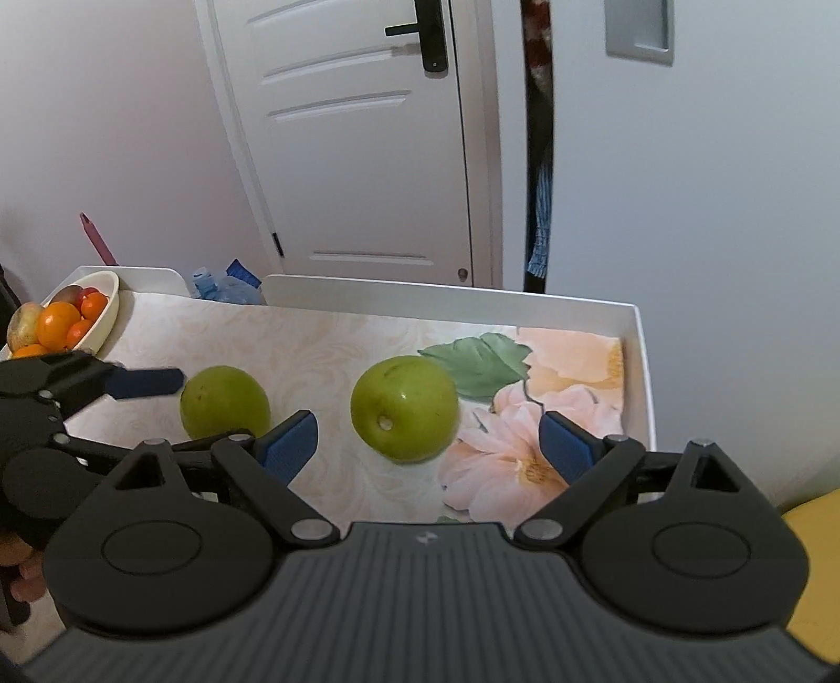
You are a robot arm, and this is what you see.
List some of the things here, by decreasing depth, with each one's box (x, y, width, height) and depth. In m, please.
white door: [214, 0, 258, 285]; 1.105 m
clear plastic bottle: [193, 267, 70, 38]; 0.978 m
white fruit bowl: [0, 271, 119, 89]; 0.355 m
orange fruit: [80, 292, 28, 29]; 0.317 m
green apple: [180, 366, 92, 74]; 0.183 m
green apple: [350, 356, 109, 106]; 0.175 m

